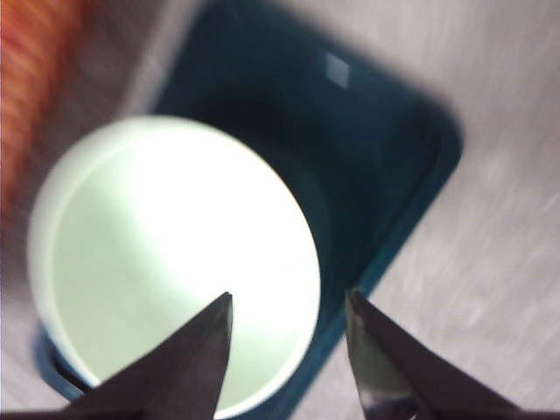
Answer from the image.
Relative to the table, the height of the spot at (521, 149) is 0.000 meters.
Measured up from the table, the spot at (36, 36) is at 0.062 meters.
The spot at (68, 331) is 0.060 meters above the table.
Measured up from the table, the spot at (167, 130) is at 0.046 meters.
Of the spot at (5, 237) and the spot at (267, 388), the spot at (267, 388) is higher.
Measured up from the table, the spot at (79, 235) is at 0.057 meters.
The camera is 0.226 meters above the table.
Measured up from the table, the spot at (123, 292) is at 0.031 meters.
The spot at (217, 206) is 0.017 meters above the table.
